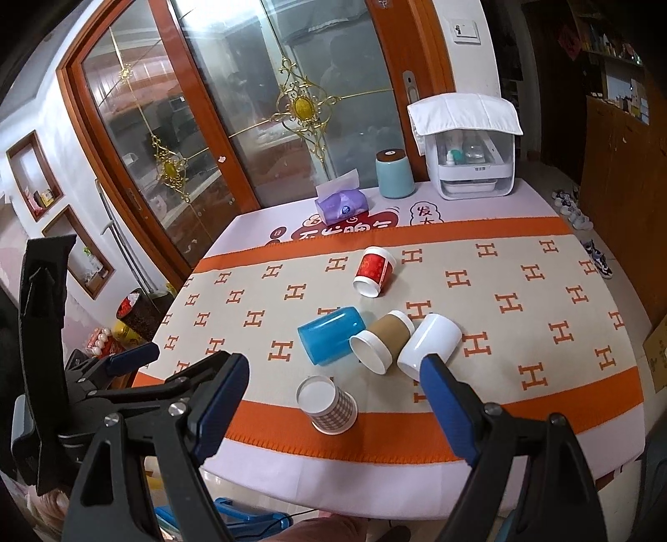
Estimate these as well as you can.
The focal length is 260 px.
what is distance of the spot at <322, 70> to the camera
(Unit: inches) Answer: 22.5 inches
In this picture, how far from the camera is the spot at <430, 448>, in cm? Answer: 27.2 centimeters
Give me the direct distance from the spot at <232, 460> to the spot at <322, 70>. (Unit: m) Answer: 0.987 meters
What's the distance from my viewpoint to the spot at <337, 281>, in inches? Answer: 21.4 inches
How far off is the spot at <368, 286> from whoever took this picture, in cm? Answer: 46.4 centimeters
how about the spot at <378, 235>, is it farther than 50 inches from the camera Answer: No
